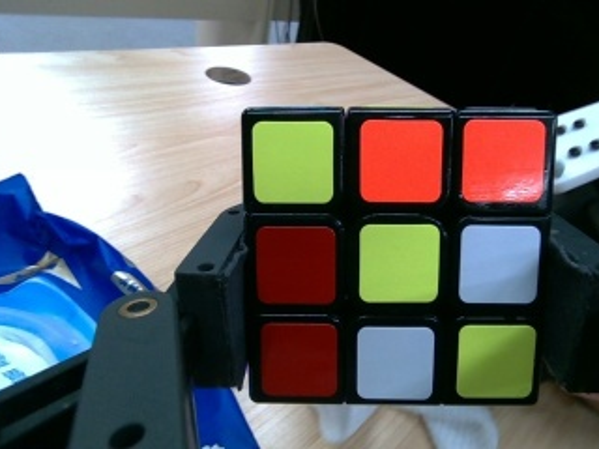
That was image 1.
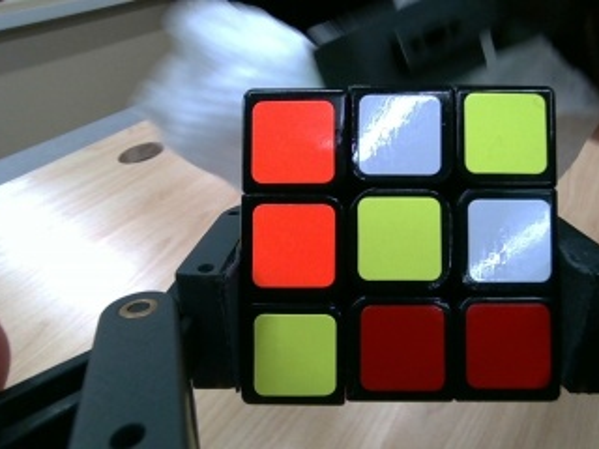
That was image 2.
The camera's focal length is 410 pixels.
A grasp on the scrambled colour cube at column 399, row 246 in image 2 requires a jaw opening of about 6.0 centimeters.
